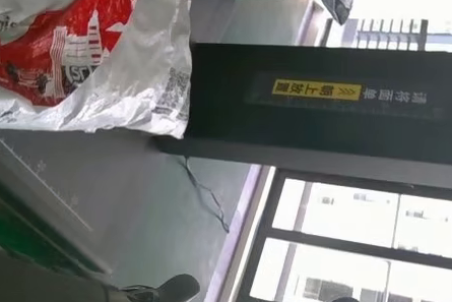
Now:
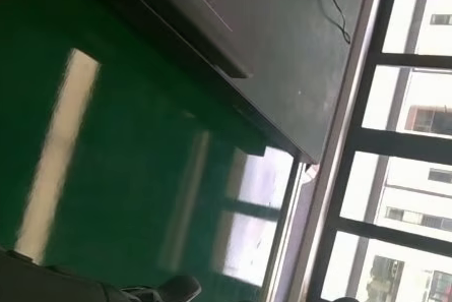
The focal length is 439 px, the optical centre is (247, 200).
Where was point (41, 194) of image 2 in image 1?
out of view
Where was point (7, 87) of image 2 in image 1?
out of view
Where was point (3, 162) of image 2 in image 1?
out of view
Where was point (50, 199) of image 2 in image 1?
out of view
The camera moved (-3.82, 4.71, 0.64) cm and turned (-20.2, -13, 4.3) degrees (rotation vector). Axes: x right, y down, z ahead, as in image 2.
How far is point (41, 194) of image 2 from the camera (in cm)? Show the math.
In image 1: out of view, so can't triangulate
Depth by eye ≈ 35.9 cm
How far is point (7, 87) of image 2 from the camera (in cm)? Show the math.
In image 1: out of view, so can't triangulate
Depth by eye ≈ 31.7 cm
